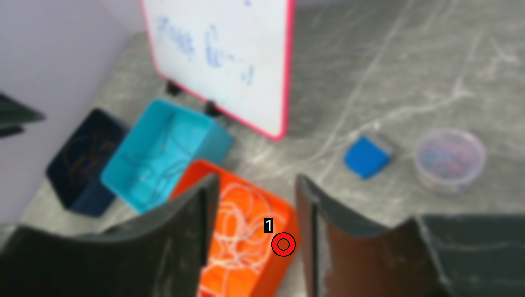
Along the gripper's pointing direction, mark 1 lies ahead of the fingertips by 3 cm.
